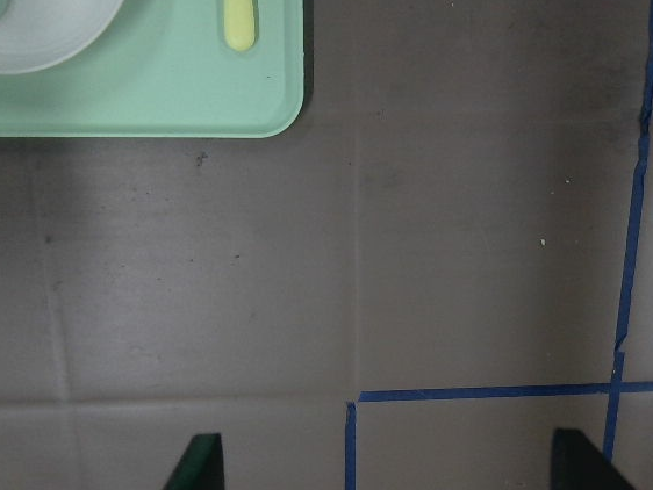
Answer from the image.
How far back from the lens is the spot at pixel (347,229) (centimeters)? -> Around 44.0 cm
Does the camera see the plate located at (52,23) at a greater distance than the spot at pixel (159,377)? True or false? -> False
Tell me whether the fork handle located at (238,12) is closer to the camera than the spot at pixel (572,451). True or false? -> False
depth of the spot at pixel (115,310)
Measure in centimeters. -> Around 45.3 cm
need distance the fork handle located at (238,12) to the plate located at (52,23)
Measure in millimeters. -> Around 136 mm
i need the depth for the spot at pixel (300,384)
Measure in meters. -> Around 0.470 m
